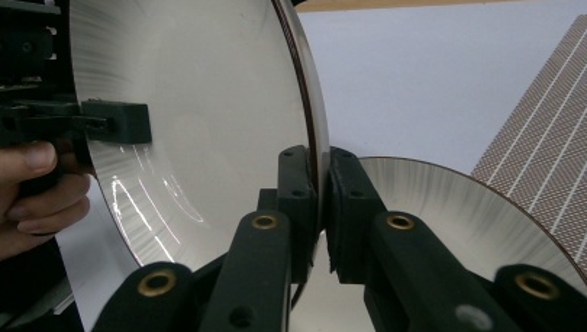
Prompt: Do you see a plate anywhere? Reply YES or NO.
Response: YES

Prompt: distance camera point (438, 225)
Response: around 16.8cm

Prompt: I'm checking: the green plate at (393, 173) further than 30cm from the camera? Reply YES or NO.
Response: I can't tell, because I don't see any green plate.

